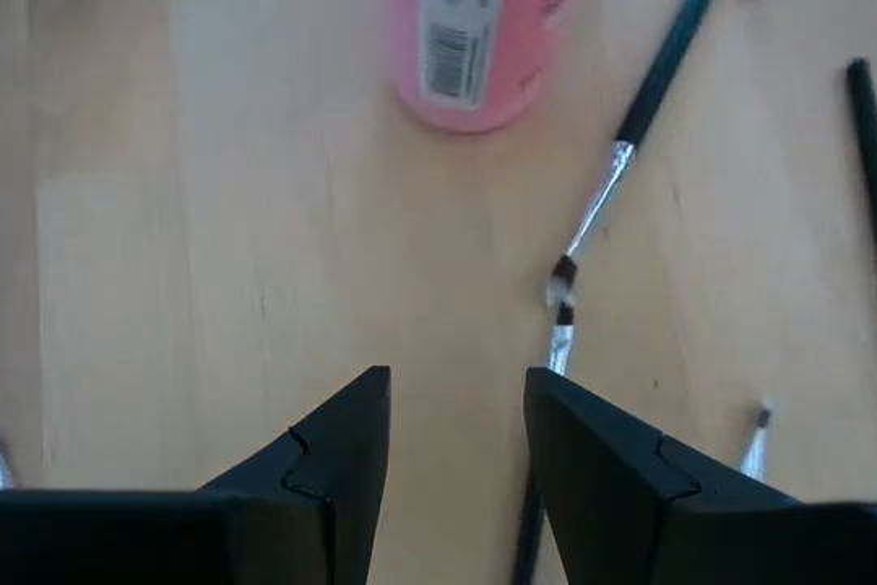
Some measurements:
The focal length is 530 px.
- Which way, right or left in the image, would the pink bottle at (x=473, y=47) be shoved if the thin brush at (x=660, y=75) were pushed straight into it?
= left
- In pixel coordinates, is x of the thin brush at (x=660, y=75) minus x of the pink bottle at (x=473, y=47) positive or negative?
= positive
